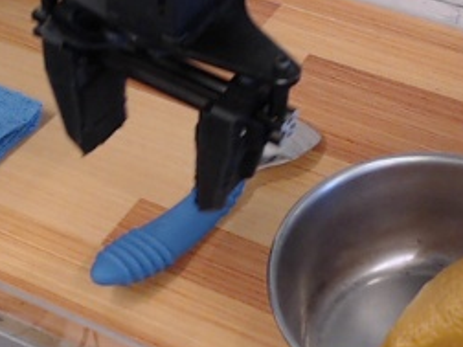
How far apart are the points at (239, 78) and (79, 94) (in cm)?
6.5
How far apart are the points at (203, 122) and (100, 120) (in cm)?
6.5
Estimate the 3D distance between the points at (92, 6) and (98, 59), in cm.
2.6
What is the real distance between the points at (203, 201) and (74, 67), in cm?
6.3
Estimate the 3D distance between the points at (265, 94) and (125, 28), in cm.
4.9
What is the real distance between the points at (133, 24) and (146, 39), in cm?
0.7
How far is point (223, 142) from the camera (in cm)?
35.8
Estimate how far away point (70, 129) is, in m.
0.399
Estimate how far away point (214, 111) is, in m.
0.352
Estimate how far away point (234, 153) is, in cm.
36.0
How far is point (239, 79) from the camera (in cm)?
35.6
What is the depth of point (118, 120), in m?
0.419
